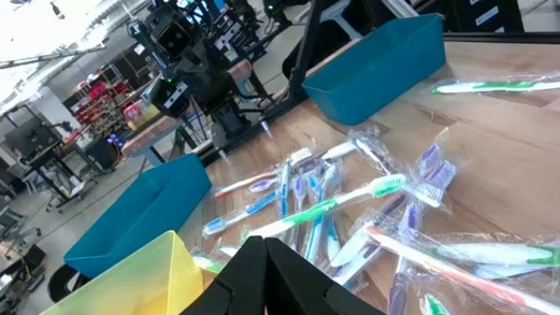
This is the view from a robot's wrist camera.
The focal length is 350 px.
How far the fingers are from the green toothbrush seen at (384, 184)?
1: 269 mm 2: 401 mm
1
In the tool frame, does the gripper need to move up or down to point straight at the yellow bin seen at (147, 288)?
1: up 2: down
2
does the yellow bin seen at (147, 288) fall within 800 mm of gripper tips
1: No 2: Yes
2
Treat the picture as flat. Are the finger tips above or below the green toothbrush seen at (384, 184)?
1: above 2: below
2
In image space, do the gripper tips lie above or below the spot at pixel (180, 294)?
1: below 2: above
2
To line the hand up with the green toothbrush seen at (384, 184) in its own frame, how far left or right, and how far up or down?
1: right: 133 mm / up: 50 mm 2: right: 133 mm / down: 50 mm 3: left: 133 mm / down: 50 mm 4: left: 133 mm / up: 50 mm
2
